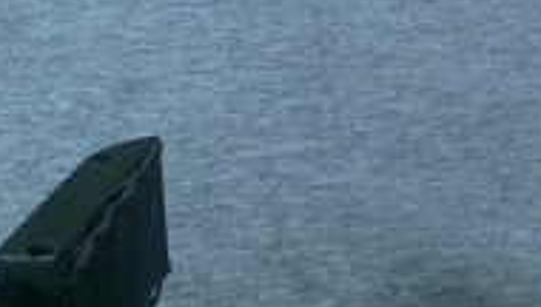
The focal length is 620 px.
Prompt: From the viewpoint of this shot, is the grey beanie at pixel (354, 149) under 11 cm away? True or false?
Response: false

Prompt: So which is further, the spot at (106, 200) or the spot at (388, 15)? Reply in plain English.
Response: In terms of distance to the camera, between the spot at (106, 200) and the spot at (388, 15) the larger belongs to the spot at (388, 15).

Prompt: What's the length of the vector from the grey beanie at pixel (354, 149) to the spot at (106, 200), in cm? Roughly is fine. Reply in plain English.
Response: The 3D distance between the grey beanie at pixel (354, 149) and the spot at (106, 200) comes to 8 cm.

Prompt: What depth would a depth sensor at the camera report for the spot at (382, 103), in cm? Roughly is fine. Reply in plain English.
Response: The depth at the spot at (382, 103) is 15 cm.

